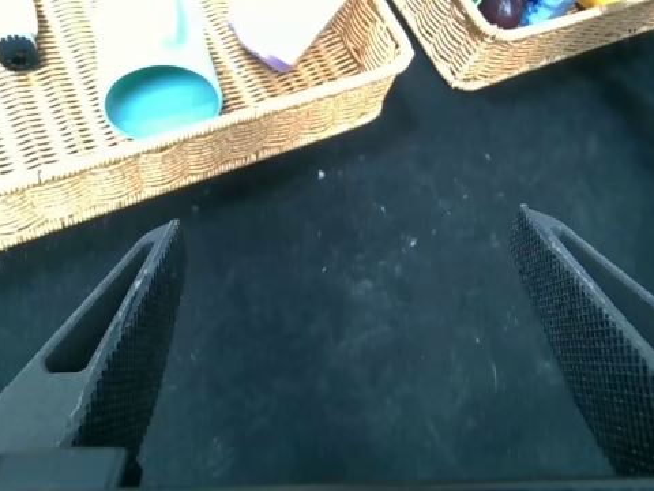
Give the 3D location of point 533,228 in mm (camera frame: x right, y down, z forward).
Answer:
(51, -4, 111)

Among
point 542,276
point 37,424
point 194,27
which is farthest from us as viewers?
point 194,27

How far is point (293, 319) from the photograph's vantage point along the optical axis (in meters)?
0.306

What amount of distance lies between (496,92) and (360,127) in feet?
0.498

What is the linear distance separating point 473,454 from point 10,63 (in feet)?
1.391

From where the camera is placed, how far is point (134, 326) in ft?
0.282

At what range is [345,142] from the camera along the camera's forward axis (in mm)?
369

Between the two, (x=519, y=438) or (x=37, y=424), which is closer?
(x=37, y=424)

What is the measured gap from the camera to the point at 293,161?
0.352m

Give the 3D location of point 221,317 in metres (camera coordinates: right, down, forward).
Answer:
(-0.071, 0.048, 0.295)

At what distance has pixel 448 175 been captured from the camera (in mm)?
380

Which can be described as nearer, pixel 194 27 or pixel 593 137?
pixel 194 27

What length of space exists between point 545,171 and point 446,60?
5.39 inches

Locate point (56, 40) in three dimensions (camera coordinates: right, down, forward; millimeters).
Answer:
(-211, -160, 333)

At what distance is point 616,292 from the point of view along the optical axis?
9.1 centimetres

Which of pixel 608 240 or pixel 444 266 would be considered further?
pixel 608 240

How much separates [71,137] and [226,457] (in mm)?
246

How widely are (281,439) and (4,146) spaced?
10.79 inches

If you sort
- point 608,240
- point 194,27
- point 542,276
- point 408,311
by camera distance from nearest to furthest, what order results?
point 542,276
point 194,27
point 408,311
point 608,240

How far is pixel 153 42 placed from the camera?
25.6cm

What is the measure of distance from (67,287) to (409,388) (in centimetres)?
23.9

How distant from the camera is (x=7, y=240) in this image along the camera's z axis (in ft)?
0.900

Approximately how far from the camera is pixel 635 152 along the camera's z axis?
442 millimetres
